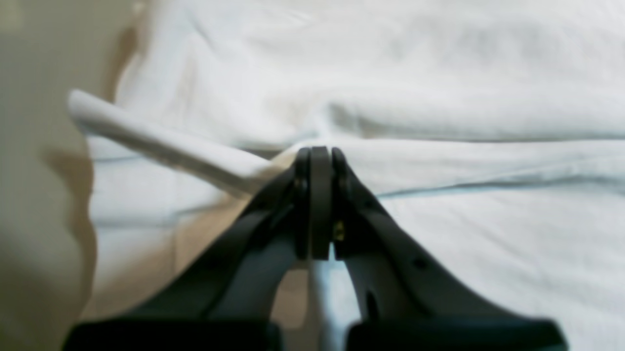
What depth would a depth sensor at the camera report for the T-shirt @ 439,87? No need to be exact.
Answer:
roughly 147 millimeters
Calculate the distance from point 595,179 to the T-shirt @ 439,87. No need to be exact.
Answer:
roughly 85 millimeters
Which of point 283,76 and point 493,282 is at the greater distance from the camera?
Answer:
point 283,76
